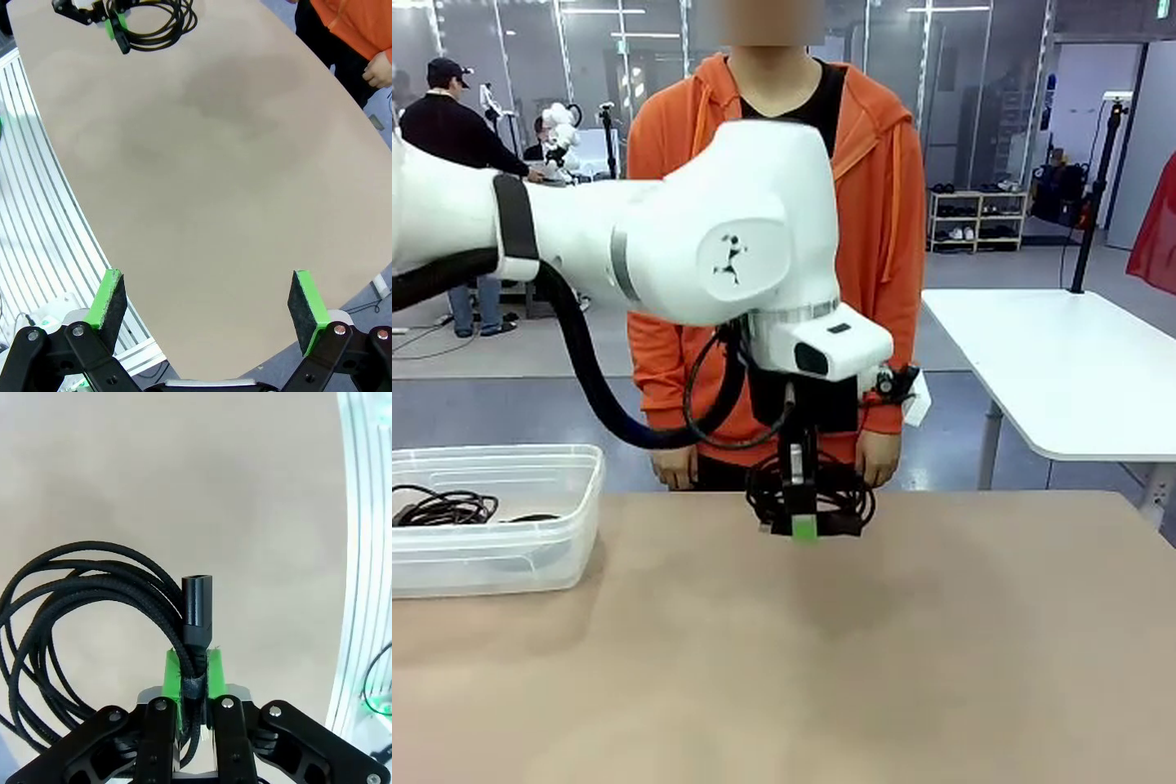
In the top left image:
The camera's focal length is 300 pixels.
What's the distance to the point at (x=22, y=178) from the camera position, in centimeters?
68.9 cm
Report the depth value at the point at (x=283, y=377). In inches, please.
49.1 in
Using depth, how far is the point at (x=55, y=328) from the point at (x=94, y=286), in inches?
5.3 in
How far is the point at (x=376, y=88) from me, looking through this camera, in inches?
30.9 in
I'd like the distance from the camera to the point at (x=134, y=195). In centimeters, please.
52.1 cm
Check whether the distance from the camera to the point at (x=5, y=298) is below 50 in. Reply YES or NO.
YES
